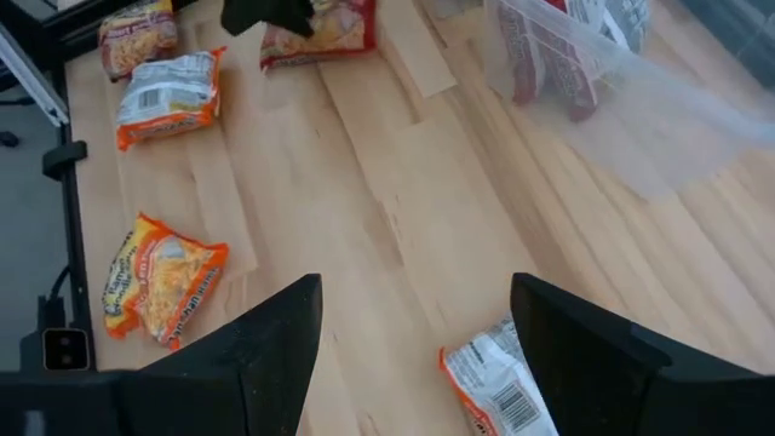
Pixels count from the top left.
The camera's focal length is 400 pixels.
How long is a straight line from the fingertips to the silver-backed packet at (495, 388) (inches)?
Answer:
9.1 in
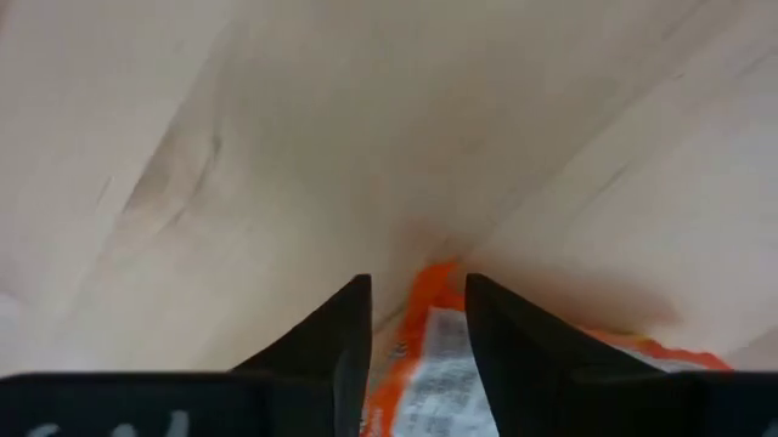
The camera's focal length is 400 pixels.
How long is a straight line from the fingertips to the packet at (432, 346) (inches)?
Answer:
0.9 in
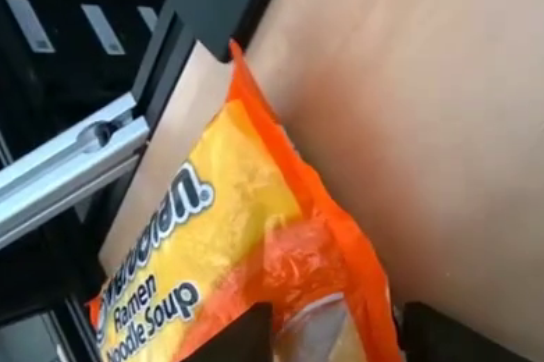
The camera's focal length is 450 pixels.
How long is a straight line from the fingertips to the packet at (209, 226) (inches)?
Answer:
1.6 in
